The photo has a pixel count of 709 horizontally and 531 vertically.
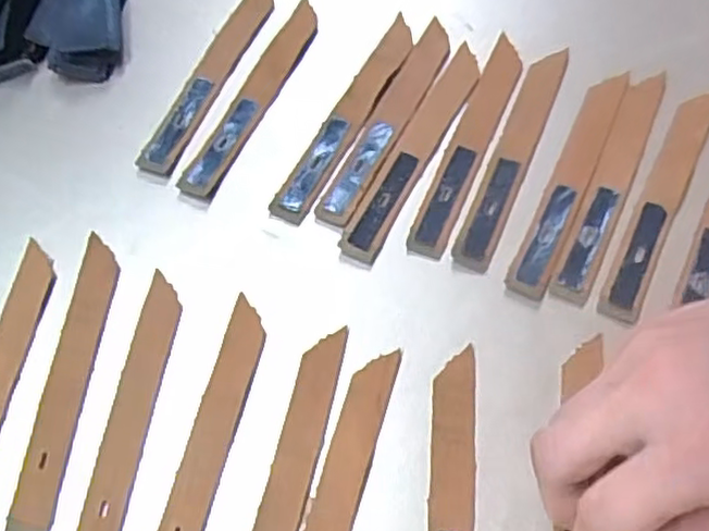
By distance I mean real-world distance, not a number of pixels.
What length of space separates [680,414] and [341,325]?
0.139 m

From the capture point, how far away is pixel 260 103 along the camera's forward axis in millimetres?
355

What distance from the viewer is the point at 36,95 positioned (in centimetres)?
36.5

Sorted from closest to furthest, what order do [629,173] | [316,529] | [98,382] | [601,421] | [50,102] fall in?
[601,421], [316,529], [98,382], [629,173], [50,102]

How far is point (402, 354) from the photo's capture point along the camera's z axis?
0.299 meters

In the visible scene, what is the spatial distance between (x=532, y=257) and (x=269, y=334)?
0.380 ft

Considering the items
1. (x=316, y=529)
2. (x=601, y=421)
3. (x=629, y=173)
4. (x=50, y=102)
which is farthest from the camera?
(x=50, y=102)

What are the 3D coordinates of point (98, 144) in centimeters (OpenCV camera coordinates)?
(-12.1, -5.7, 35.1)

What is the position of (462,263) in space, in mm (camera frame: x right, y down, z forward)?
(46, -1, 315)

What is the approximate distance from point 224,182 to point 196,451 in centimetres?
12.1

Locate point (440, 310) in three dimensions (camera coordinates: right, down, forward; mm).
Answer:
(36, 19, 307)

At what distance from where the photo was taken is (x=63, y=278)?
0.320m

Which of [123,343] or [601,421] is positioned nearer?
[601,421]

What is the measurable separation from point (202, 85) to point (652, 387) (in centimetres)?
25.3

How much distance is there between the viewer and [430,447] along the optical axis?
280mm

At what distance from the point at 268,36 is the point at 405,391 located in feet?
0.642

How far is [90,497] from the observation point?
0.276 meters

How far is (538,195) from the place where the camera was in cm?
32.7

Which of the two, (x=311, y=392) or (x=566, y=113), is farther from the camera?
(x=566, y=113)

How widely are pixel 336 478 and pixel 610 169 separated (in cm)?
18.3

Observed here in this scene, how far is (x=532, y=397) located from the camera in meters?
0.287

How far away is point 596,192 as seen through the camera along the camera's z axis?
0.327 m

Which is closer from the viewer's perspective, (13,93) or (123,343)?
(123,343)
